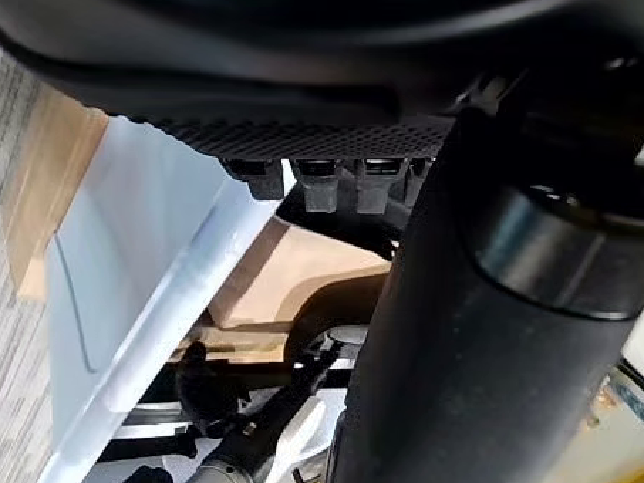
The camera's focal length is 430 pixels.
What is the distance between the camera and pixel (273, 387)?
A. 62.9 cm
B. 40.4 cm
-> B
What is the distance between the camera and pixel (262, 273)?
A. 38.9 cm
B. 58.2 cm
-> A
What is the distance between the camera and pixel (536, 469)?
A. 10.9 cm
B. 6.5 cm
-> B
What is the distance between the camera and pixel (511, 406)?
A. 23.4 cm
B. 3.0 cm
C. 6.0 cm
D. 11.8 cm
-> C
What is the distance between the camera and pixel (415, 380)?
A. 3.6 cm
B. 6.5 cm
-> B
What is the distance between the camera and pixel (162, 195)?
A. 8.8 cm
B. 72.3 cm
C. 17.8 cm
D. 35.9 cm
-> D
At what distance from the camera does pixel (202, 139) appear?
A. 17.0 cm
B. 8.3 cm
-> B
Pixel (511, 406) and pixel (415, 380): distance?
-> 1.4 cm
